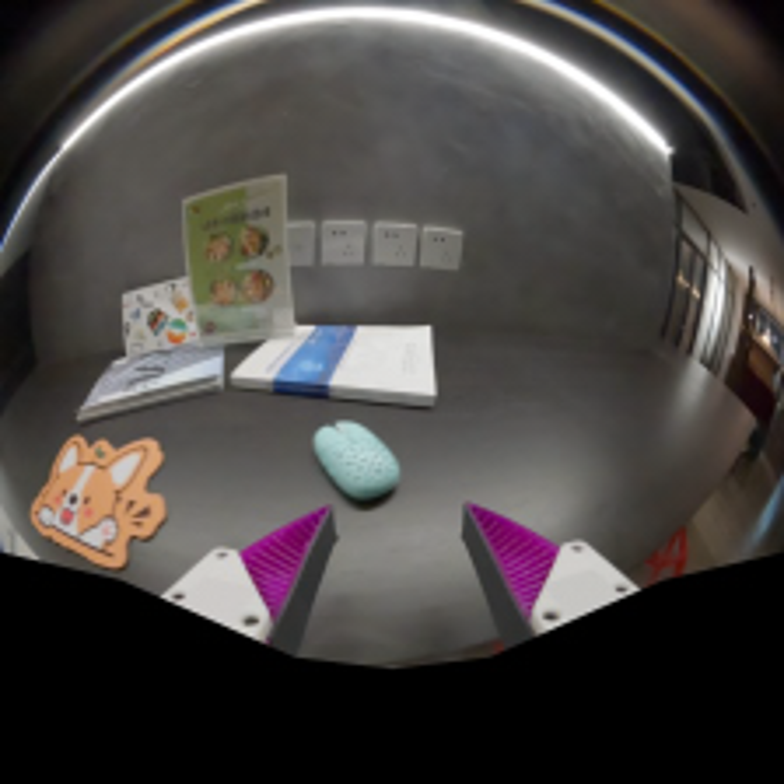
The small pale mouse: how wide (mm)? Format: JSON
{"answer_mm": 56}
